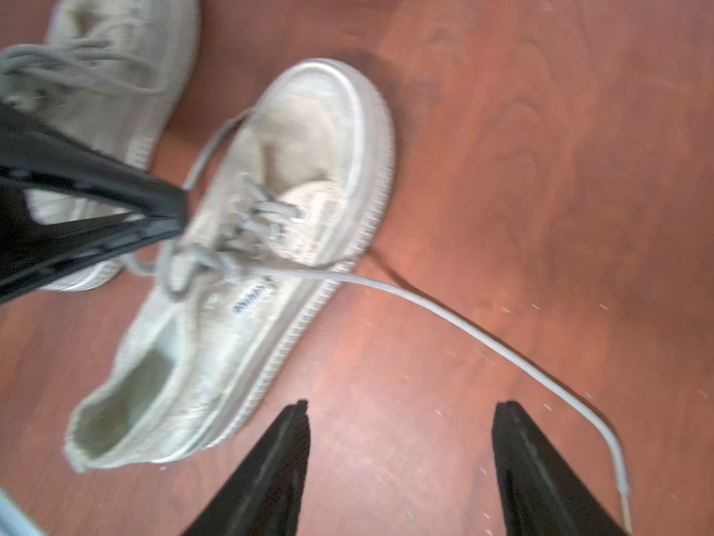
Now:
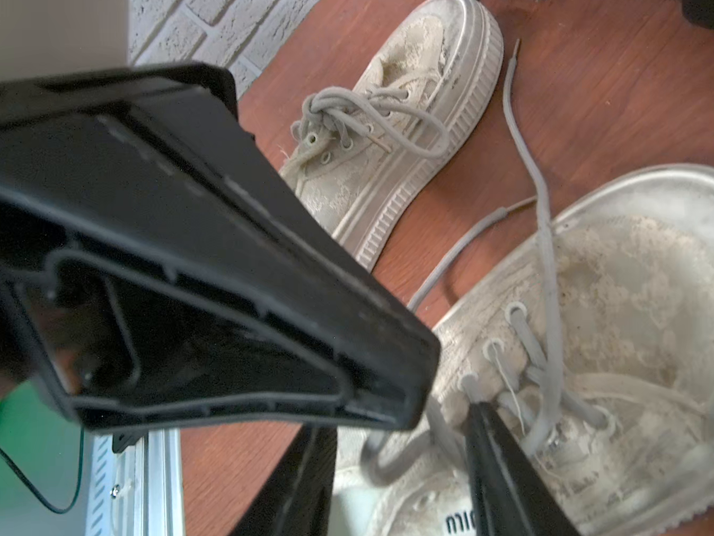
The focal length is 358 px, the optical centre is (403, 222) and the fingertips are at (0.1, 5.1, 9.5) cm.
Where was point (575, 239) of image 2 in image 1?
[266, 121]
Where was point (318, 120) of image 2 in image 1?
[15, 81]
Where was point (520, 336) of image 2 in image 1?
[248, 190]
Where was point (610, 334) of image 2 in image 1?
[297, 167]
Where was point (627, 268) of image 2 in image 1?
[297, 127]
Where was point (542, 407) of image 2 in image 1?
[269, 220]
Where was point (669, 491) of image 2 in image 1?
[336, 229]
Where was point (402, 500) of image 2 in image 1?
[196, 301]
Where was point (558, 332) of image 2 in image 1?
[269, 177]
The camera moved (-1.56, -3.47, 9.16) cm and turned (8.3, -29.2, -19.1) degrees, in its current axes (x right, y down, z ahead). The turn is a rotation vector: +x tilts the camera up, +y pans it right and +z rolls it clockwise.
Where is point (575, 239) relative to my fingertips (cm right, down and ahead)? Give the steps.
Same point in image 1: (266, 121)
Lens distortion: small
With the camera's turn undone = (266, 121) rotated by (-8.3, 29.2, 19.1) degrees = (482, 171)
Disparity in x = 482 − 575 = -93 px
Pixels from centre = 482 − 403 = 79 px
Depth = (focal length × move right − pixels from centre × move ahead) / disparity = (358 × (-1.56) − 79 × 9.16) / (-93) = (-558.48 − 723.64) / (-93) = -1282.12 / (-93) = 13.8 cm
Right of the camera = (x − centre x) × depth / focal length = (575 − 403) × 13.8 / 358 = 6.6 cm
Down from the camera = (y − centre y) × depth / focal length = (239 − 222) × 13.8 / 358 = 0.7 cm
Offset = (right, down, depth) − fingertips = (6.6, 0.7, 13.8) − (0.1, 5.1, 9.5) = (6.5, -4.4, 4.3) cm
Is that point where the fingertips would close? no
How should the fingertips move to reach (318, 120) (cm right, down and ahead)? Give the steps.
Same point in image 1: (15, 81)
Lens distortion: small, but non-square pixels can throw off triangulation
Depth by eye ≈ 21.6 cm
Right of the camera ≈ -5.1 cm
Down from the camera ≈ -5.8 cm
Offset = (right, down, depth) − fingertips = (-5.1, -5.8, 21.6) − (0.1, 5.1, 9.5) = (-5.2, -10.9, 12.1) cm
Is that point where the fingertips would close? no
